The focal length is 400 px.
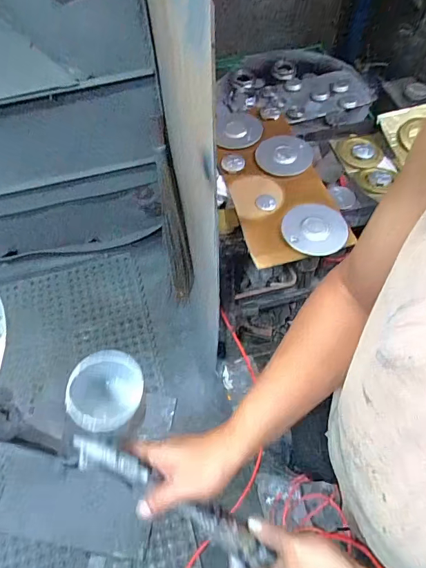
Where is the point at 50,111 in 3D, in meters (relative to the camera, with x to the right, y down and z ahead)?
(-0.480, -0.510, 1.191)

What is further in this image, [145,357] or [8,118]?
[145,357]

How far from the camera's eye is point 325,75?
4.917 ft

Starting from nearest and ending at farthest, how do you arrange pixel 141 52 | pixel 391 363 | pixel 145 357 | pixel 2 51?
1. pixel 391 363
2. pixel 141 52
3. pixel 2 51
4. pixel 145 357

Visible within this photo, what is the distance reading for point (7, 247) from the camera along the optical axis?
1.617 meters

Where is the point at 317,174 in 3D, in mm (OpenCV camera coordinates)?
(269, -281, 1026)

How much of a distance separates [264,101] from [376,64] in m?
0.697

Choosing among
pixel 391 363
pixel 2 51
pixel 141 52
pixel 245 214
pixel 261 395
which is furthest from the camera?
pixel 2 51

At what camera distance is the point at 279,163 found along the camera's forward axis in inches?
40.62

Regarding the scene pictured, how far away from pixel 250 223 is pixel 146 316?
814 millimetres

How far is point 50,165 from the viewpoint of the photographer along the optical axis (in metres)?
1.360

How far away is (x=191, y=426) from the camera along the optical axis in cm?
142.6

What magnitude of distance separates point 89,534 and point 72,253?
3.471 feet

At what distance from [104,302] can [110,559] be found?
89.0cm

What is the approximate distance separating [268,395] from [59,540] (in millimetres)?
1149

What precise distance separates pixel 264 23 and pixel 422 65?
814 mm

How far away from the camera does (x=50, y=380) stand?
148.0cm

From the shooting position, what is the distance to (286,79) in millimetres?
1555

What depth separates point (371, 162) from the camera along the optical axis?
1075 mm

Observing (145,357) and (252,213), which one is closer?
(252,213)

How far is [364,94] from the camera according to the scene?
4.617ft

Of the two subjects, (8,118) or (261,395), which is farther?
(8,118)

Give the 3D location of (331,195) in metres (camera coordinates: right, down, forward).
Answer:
(0.300, -0.224, 1.016)
